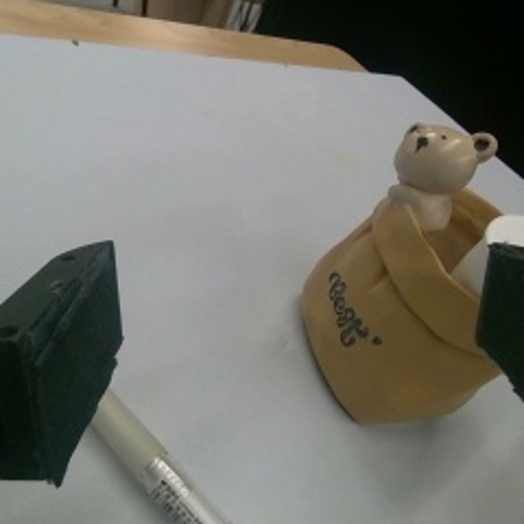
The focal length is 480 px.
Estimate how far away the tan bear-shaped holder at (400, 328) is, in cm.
17.8
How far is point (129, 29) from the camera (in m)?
0.410
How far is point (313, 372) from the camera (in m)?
0.202
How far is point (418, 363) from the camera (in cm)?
16.4
